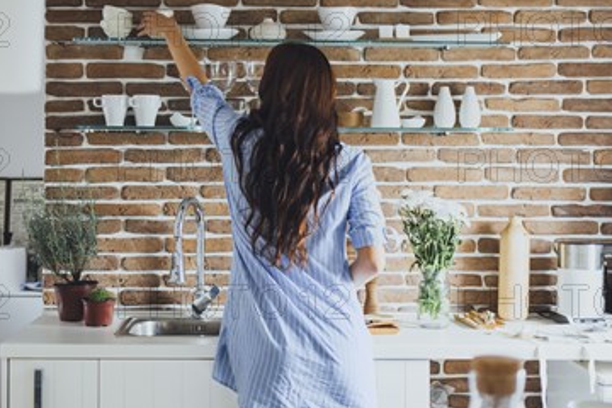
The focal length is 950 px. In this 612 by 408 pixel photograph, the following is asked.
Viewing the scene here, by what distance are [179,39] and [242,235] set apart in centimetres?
94

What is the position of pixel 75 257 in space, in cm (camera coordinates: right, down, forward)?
(-86, 20, 350)

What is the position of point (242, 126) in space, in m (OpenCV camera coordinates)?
(-0.16, -0.19, 2.33)

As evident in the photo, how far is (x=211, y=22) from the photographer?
348 cm

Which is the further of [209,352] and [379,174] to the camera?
[379,174]

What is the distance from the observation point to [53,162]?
3.62 m

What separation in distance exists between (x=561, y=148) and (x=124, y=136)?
1.68 metres

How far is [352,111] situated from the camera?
3551 mm

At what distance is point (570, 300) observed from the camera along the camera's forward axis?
341 centimetres

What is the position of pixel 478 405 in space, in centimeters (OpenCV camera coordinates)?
(23, 26, 124)

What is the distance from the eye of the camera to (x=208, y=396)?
3.06m

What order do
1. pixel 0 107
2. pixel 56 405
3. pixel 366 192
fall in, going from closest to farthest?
pixel 366 192, pixel 56 405, pixel 0 107

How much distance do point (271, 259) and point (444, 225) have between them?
4.00 ft

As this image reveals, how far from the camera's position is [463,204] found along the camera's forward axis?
3679 millimetres

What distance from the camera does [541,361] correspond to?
10.7 ft

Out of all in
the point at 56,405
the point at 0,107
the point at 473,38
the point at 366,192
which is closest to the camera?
the point at 366,192

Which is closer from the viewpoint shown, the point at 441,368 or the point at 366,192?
the point at 366,192

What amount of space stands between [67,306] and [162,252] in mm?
417

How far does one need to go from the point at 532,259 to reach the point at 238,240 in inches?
65.4

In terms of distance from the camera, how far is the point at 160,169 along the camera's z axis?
11.9ft

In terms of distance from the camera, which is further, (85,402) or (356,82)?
(356,82)

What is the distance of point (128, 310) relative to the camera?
3624 mm

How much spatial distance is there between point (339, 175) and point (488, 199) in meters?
1.46
